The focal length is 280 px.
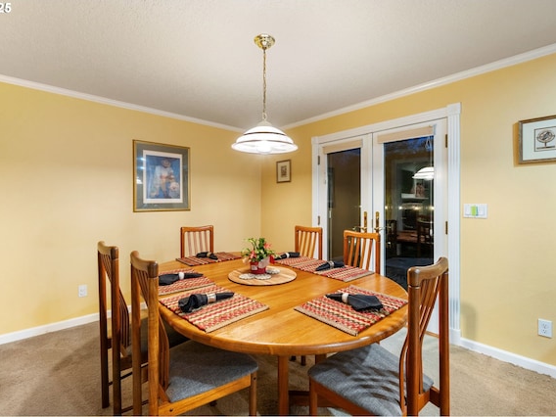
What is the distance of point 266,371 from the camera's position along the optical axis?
83.5 inches

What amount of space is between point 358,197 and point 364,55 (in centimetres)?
158

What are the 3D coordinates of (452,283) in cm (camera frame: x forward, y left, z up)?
(253, -158, -68)

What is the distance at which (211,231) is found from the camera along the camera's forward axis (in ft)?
9.93

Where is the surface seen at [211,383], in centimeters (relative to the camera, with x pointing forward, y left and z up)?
(126, 29, -78)

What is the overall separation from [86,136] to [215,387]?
2895mm

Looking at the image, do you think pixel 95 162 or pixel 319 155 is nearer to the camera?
pixel 95 162

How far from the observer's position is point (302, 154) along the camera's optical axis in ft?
12.8

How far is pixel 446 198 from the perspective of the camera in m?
2.60

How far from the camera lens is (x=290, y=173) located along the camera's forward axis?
4069mm

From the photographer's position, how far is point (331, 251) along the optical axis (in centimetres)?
366

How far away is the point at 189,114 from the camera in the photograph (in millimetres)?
3579

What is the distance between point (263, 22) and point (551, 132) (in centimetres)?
220

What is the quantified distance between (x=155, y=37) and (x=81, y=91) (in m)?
1.46

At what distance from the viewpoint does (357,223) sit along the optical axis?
3.32 meters

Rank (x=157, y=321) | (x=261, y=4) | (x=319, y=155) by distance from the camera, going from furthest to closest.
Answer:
(x=319, y=155) > (x=261, y=4) > (x=157, y=321)

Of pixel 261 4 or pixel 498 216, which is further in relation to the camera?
pixel 498 216

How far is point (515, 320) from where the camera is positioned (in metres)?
2.22

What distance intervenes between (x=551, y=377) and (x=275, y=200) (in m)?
3.34

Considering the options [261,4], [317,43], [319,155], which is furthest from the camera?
[319,155]

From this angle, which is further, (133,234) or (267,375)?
(133,234)

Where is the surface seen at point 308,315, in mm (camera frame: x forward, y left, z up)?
(1293, -142, -492)

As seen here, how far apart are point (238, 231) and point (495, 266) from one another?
3099 millimetres
